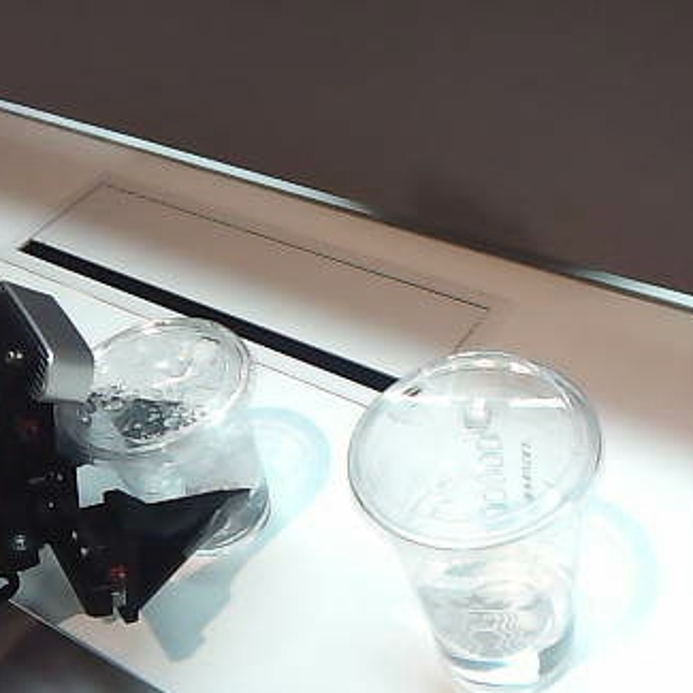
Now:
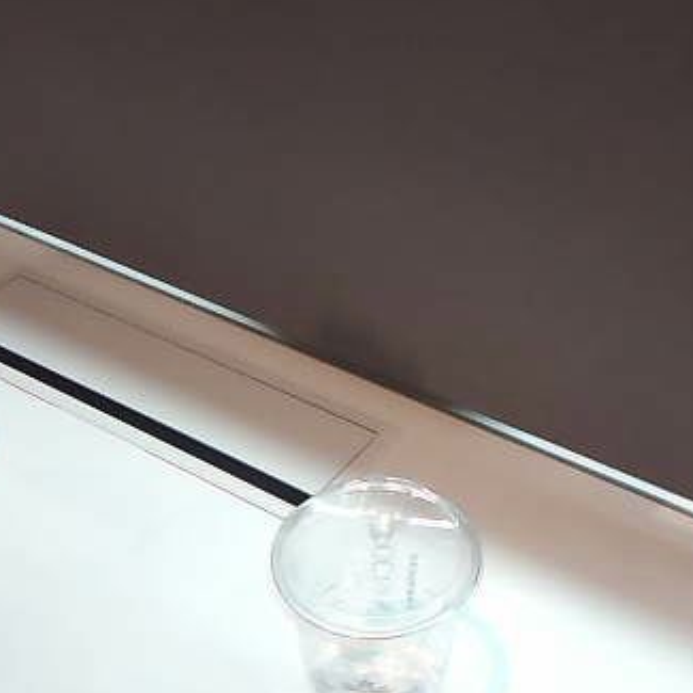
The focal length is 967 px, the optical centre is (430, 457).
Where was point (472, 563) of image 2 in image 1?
[590, 445]
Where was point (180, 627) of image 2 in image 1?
[285, 544]
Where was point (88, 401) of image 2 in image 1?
[172, 307]
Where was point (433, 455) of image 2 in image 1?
[555, 326]
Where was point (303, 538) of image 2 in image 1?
[385, 436]
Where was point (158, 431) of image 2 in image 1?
[252, 333]
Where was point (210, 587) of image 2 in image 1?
[314, 497]
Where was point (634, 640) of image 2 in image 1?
out of view
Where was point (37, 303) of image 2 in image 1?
[122, 211]
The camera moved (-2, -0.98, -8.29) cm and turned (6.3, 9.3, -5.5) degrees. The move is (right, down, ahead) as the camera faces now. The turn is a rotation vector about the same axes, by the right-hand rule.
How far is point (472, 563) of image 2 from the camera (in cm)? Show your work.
Match in image 1: (590, 445)
Lens distortion: small
Without the rotation = (590, 445) rotated by (-6.3, -9.3, 5.5) degrees = (427, 559)
Disparity in x = 427 − 472 = -45 px
Pixels from centre = 427 − 430 = -3 px
Depth = (focal length × move right − pixels from centre × move ahead) / disparity = (967 × (-2) − (-3) × (-8.29)) / (-45) = (-1934 − 24.87) / (-45) = -1958.87 / (-45) = 43.5 cm
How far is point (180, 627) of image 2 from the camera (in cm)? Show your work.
Match in image 1: (285, 544)
Lens distortion: small
Without the rotation = (285, 544) rotated by (-6.3, -9.3, 5.5) degrees = (102, 635)
Disparity in x = 102 − 180 = -78 px
Pixels from centre = 102 − 430 = -328 px
Depth = (focal length × move right − pixels from centre × move ahead) / disparity = (967 × (-2) − (-328) × (-8.29)) / (-78) = (-1934 − 2719.12) / (-78) = -4653.12 / (-78) = 59.7 cm
